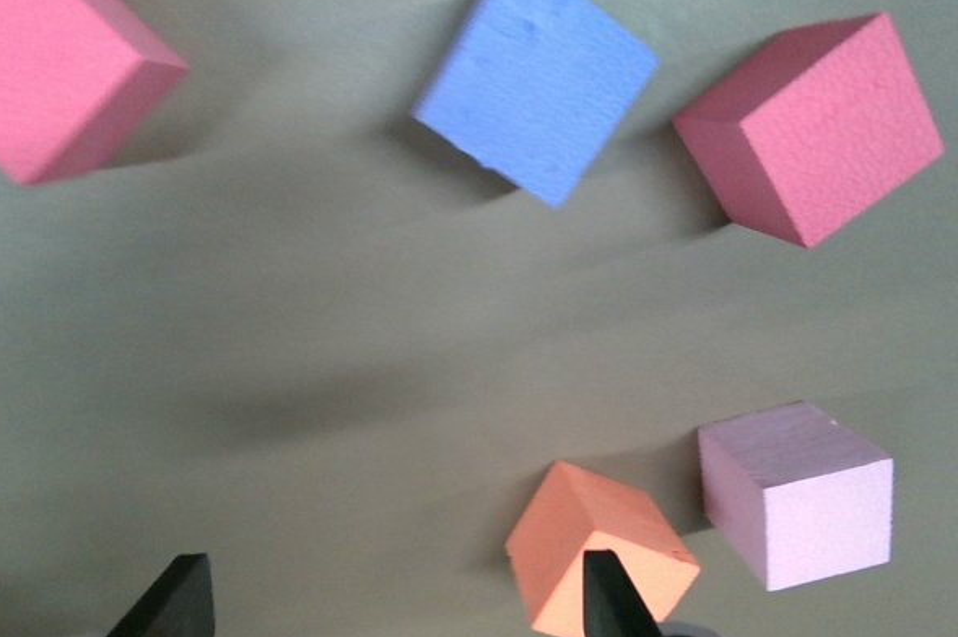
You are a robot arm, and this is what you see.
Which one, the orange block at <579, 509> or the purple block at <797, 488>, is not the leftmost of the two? the purple block
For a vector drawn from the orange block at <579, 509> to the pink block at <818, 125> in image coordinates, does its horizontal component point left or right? right
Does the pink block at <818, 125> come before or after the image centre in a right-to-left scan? before
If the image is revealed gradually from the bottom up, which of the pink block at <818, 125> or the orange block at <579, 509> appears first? the orange block
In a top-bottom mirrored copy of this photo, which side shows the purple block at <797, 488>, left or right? right
